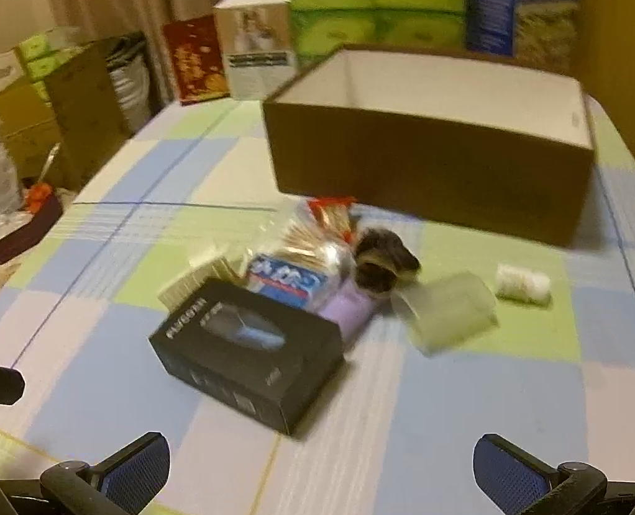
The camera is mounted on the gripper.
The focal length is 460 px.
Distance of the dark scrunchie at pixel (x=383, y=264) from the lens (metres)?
0.377 m.
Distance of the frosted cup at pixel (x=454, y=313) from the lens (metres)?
0.365 m.
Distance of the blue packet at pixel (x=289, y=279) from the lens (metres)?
0.408 m.
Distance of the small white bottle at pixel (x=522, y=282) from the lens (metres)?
0.391 m.
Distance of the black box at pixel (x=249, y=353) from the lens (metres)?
0.332 m.
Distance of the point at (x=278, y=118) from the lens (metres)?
0.499 m.
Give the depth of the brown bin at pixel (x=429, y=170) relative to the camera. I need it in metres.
0.467 m.
